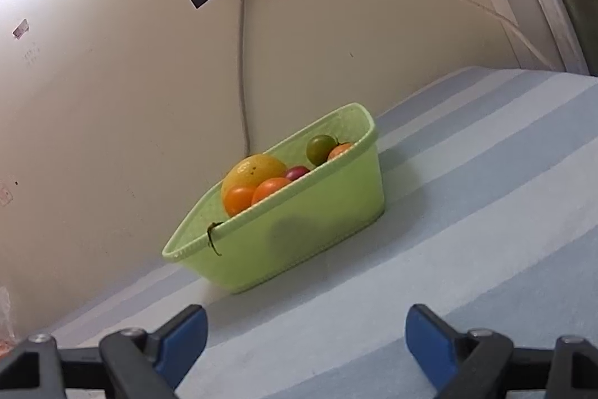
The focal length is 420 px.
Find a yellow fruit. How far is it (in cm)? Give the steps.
Pixel: (259, 167)
Endpoints: (222, 184), (280, 160)
Span in pixels = √((280 − 222)² + (184 − 160)²) = 63 px
True span ≈ 5.6 cm
Depth = focal length × true span ÷ span in pixels = 420 × 5.6 ÷ 63 = 37.3 cm
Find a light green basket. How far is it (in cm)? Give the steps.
Pixel: (340, 198)
Endpoints: (185, 265), (377, 152)
Span in pixels = √((377 − 185)² + (265 − 152)²) = 223 px
True span ≈ 15.2 cm
Depth = focal length × true span ÷ span in pixels = 420 × 15.2 ÷ 223 = 28.6 cm
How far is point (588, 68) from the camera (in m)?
0.44
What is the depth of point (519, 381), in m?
0.08
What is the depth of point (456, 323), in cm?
16.5
